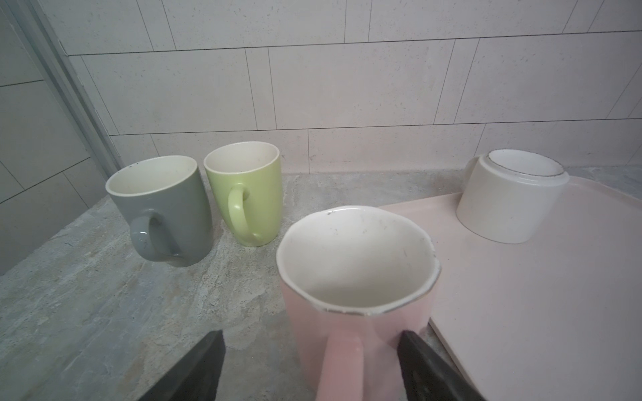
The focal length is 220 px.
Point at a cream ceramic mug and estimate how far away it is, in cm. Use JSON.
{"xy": [516, 181], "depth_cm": 23.8}
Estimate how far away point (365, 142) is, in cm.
44.0
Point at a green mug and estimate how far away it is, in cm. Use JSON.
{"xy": [239, 180], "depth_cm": 21.4}
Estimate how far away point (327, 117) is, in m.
0.418
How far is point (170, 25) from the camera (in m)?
0.358
